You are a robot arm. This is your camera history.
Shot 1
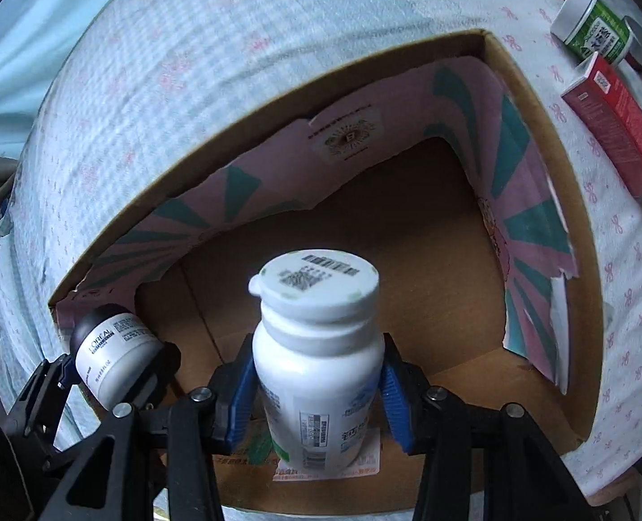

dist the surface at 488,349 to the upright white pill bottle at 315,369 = 13.2 cm
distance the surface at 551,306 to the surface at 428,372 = 10.5 cm
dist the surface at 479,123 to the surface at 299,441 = 14.5 cm
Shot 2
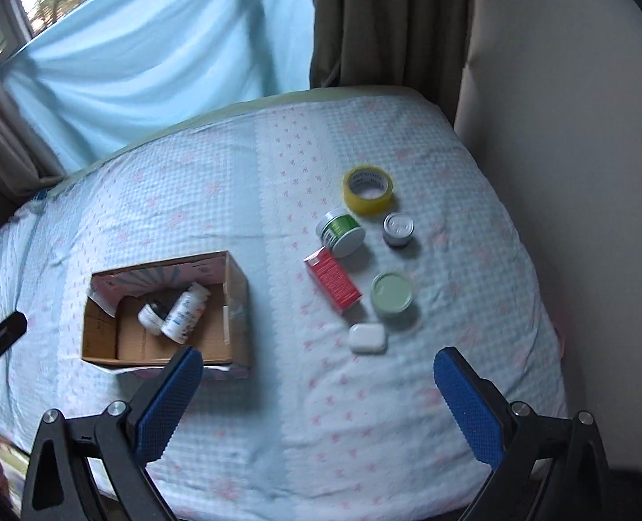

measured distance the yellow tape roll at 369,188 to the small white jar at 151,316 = 46.6 cm
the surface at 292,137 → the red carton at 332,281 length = 38.7 cm
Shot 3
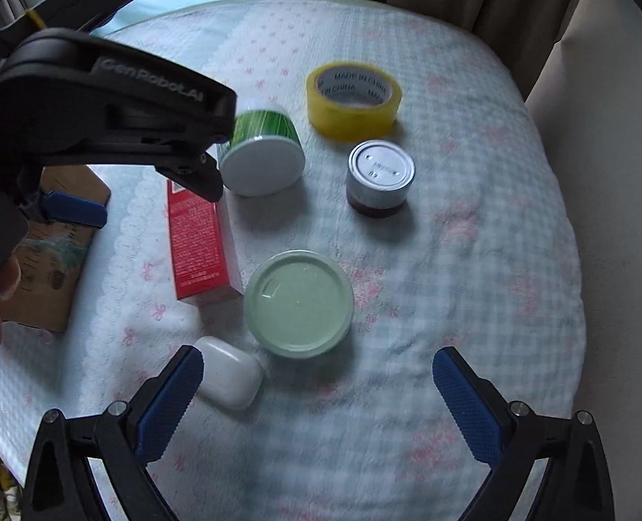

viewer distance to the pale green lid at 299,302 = 16.3 cm
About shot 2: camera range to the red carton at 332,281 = 41.6 cm
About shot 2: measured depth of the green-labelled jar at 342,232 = 42.2 cm
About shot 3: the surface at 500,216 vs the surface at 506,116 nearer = the surface at 500,216
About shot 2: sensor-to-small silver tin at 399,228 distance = 44.3 cm
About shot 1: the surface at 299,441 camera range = 9.1 cm
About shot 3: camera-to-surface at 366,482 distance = 14.9 cm
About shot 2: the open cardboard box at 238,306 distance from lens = 38.8 cm
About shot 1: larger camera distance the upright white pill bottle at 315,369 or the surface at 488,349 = the surface at 488,349
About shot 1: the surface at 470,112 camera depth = 8.9 cm
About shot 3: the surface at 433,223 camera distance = 21.6 cm
